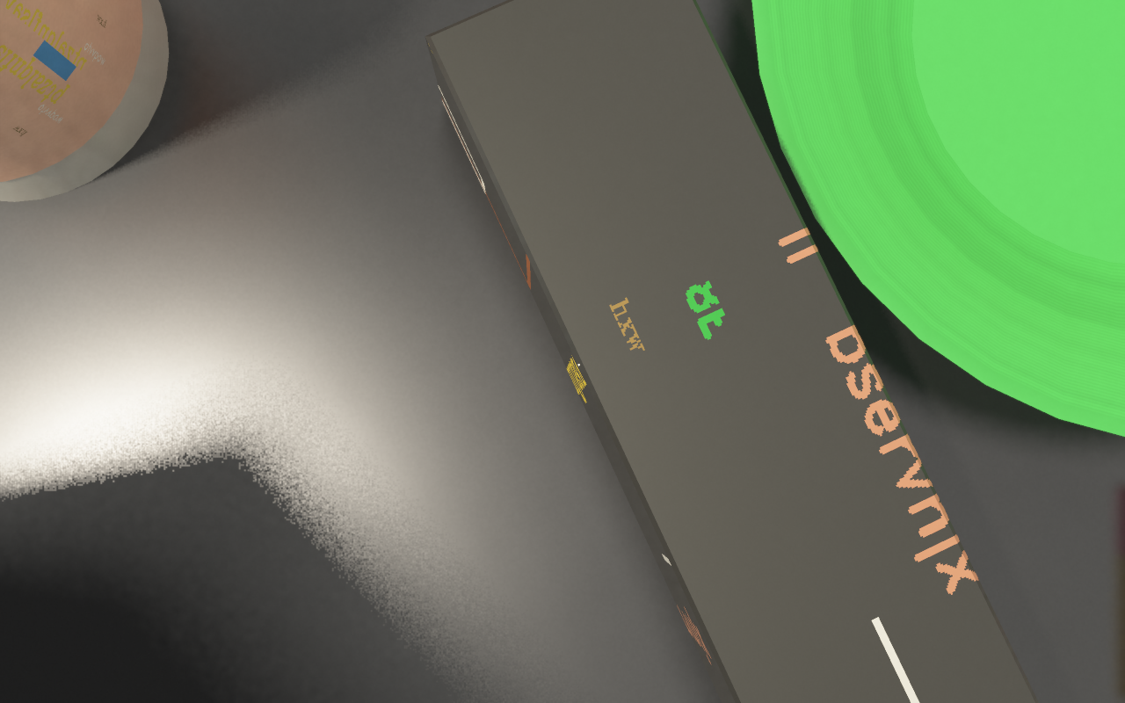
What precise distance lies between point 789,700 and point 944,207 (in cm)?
10.3

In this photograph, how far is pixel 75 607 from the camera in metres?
0.21

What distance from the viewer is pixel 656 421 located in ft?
0.59

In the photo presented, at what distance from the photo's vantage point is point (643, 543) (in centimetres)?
21.6

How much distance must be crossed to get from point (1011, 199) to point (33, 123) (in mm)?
189

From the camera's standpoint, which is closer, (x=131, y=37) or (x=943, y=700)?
(x=943, y=700)

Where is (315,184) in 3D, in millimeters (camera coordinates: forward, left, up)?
(222, 51, 35)

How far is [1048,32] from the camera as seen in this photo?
22.4 cm

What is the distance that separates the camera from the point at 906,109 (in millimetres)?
219

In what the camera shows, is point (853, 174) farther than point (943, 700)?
Yes

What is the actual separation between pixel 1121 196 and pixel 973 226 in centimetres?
3.4

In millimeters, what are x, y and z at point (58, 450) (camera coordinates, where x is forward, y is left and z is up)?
(215, 101, -20)

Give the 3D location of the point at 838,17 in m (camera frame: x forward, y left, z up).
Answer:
(0.214, -0.055, 0.067)

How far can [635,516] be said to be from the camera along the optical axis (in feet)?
0.70

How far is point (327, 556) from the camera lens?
21.5 centimetres

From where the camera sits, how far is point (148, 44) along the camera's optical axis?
21.2 centimetres

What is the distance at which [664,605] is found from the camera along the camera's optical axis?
215 mm

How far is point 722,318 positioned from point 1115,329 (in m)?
0.09

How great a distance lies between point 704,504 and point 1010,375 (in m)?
0.07

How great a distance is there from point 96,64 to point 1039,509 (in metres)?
0.20
